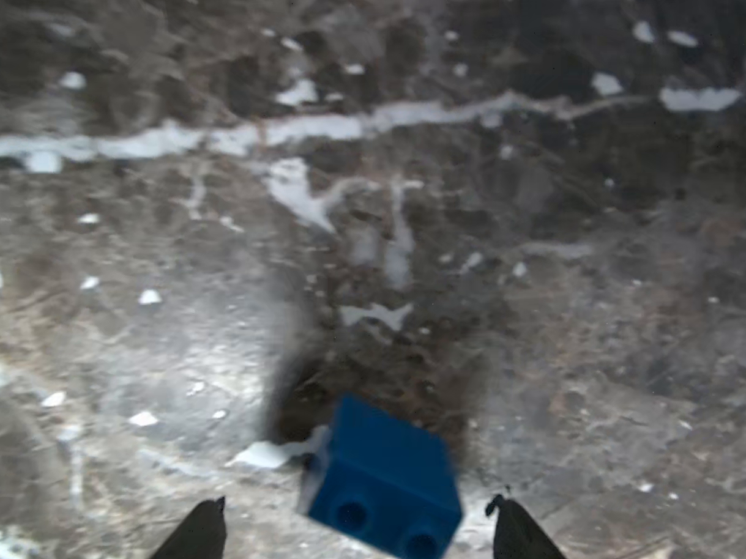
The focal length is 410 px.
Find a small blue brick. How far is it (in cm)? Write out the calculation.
Location: (380, 481)
Edges: (362, 541), (415, 427)
Size in the image = √((415 - 362)² + (541 - 427)²) = 126 px
Physical size ≈ 3.0 cm
Distance from the camera = focal length · physical size / size in the image = 410 · 3.0 / 126 = 9.8 cm
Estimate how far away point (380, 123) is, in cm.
10.3
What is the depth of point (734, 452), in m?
0.115
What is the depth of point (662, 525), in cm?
11.9
